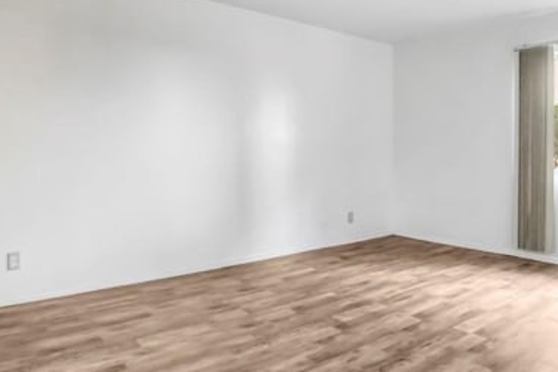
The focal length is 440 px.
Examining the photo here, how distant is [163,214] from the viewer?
387cm

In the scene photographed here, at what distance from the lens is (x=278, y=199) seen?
4583 mm

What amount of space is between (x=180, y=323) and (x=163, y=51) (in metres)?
2.20

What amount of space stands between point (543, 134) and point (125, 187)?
380cm

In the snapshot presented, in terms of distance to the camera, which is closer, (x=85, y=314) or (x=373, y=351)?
(x=373, y=351)

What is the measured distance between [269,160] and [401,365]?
8.48 feet

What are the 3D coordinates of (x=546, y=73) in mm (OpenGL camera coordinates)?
(2577, 1083, -3971)

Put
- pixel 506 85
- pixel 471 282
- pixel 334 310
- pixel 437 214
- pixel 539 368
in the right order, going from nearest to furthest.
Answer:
pixel 539 368, pixel 334 310, pixel 471 282, pixel 506 85, pixel 437 214

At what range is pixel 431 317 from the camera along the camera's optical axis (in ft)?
9.48

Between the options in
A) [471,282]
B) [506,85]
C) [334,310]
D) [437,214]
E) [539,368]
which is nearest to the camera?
[539,368]

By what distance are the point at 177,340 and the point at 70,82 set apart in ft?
6.67

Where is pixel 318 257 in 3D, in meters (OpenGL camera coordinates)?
(0.42, -0.71, -4.59)

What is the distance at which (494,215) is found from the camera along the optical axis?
4.52m

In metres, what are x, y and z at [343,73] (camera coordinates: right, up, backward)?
(0.76, 1.32, -5.02)

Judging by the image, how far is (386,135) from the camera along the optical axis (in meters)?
5.48

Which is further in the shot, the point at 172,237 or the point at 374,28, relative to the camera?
the point at 374,28

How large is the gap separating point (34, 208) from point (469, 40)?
439 centimetres

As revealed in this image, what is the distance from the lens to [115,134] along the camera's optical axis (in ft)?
11.8

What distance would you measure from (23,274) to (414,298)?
2.76 metres

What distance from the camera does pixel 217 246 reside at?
4200 millimetres

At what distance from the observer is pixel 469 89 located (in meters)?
4.64

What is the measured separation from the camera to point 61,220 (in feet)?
11.2

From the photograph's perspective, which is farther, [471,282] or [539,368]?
[471,282]
